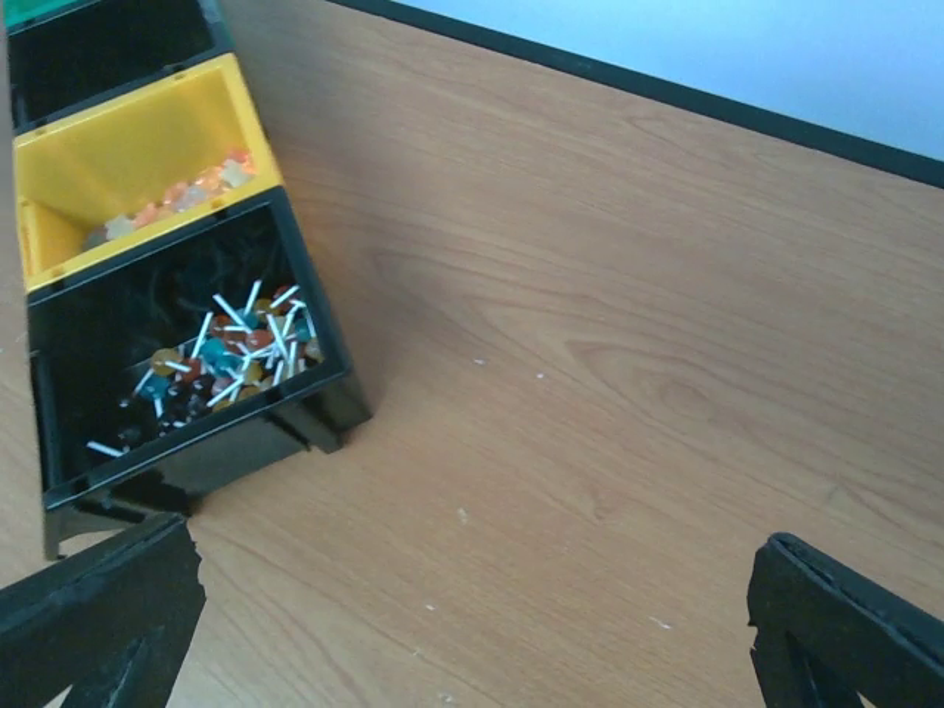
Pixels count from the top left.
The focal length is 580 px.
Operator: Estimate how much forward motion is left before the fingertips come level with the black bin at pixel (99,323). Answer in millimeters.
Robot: 216mm
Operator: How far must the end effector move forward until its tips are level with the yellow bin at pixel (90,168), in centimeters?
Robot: 30.6cm
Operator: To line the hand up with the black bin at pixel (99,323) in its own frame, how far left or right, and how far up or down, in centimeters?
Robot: Left by 21.0cm / down by 5.0cm
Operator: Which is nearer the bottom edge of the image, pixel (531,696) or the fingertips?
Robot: Pixel (531,696)
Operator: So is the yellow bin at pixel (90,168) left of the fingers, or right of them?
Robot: Left
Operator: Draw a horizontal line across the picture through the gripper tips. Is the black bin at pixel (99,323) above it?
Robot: Yes
